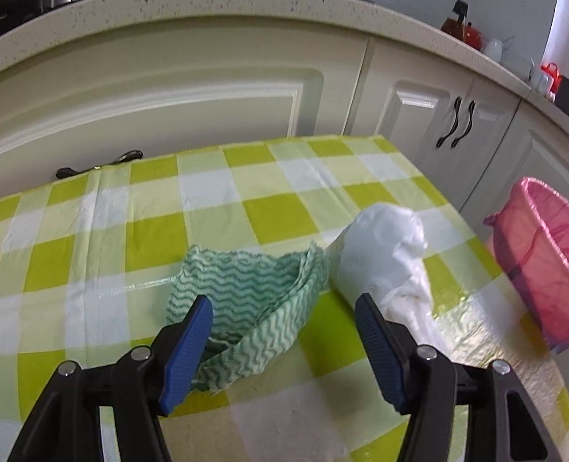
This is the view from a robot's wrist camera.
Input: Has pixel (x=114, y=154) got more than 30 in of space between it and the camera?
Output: no
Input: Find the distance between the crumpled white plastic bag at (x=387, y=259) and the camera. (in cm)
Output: 14.9 cm
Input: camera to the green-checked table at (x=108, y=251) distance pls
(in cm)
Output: 20.0 cm
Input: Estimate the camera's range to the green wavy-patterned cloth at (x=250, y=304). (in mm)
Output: 175 mm
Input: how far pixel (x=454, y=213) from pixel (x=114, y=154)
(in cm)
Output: 43.9 cm
